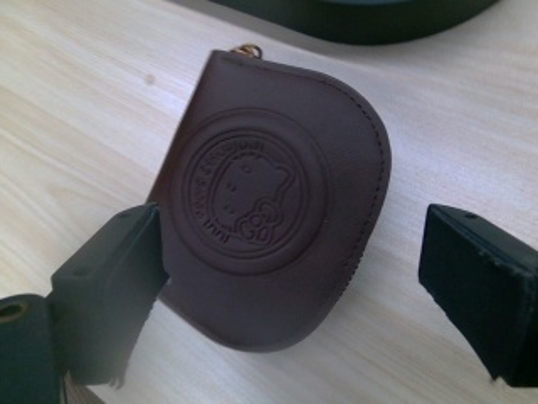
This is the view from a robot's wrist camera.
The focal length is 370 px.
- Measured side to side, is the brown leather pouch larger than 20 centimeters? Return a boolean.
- false
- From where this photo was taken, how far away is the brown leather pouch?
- around 13.6 centimeters
